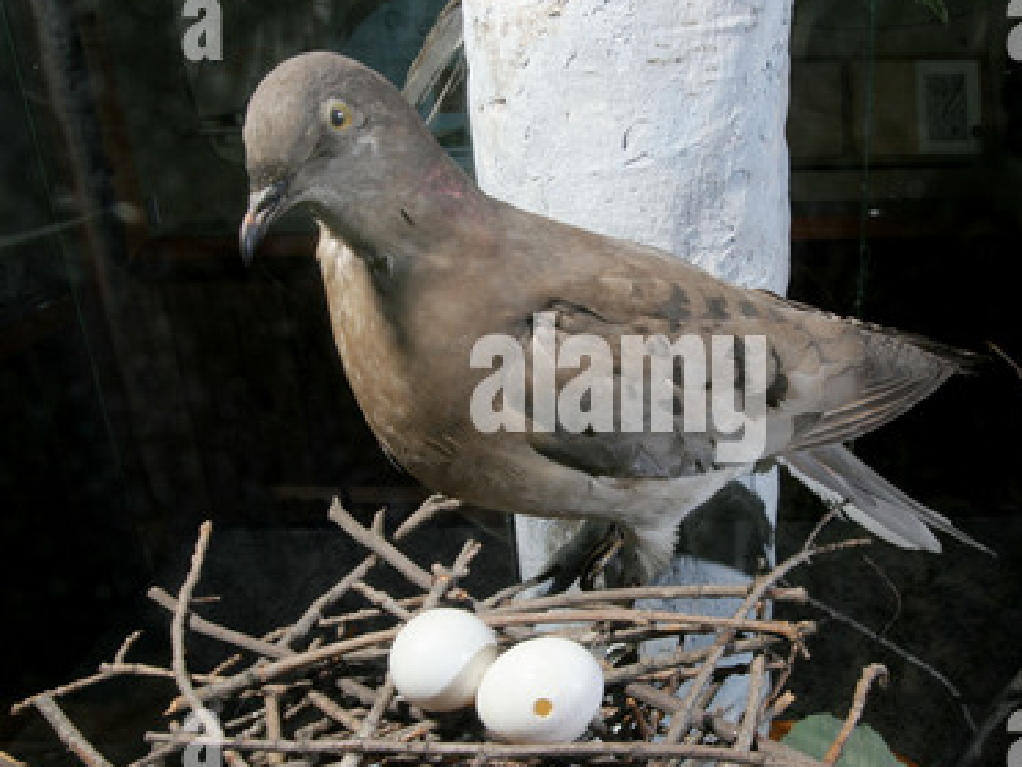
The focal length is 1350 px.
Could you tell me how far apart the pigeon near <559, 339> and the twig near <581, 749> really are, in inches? 5
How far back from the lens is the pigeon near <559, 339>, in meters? 0.44
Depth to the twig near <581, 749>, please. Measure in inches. 15
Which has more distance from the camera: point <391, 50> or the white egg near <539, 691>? point <391, 50>
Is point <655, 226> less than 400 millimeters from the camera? Nope.
